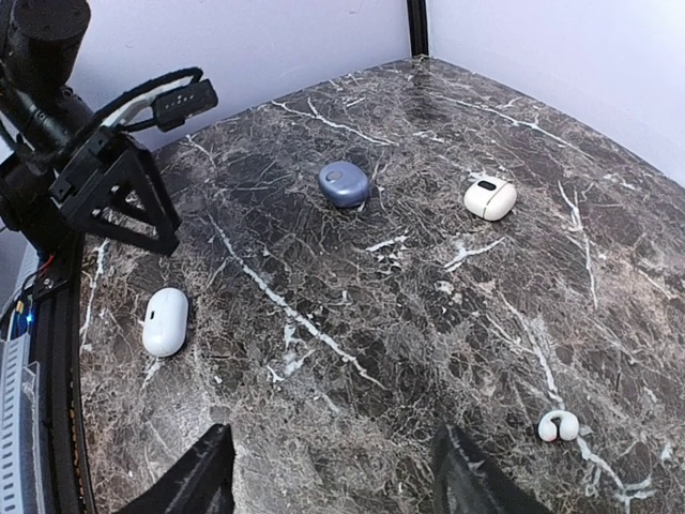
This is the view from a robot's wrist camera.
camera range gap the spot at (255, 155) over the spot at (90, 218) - 27.4 centimeters
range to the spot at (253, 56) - 59.5 centimeters
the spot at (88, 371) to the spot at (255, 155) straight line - 34.0 centimeters
